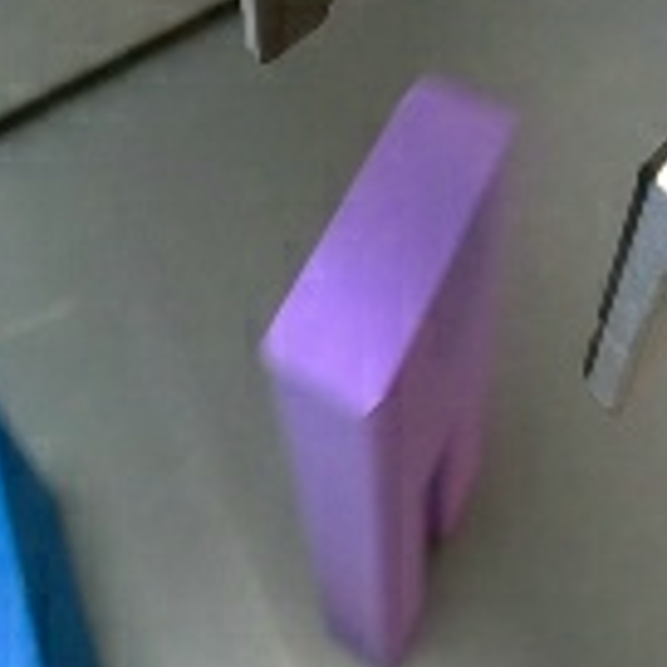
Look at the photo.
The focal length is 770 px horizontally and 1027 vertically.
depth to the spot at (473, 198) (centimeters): 13.1
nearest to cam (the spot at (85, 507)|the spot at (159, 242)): spot at (85, 507)
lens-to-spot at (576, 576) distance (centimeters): 20.2
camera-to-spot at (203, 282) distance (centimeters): 25.5
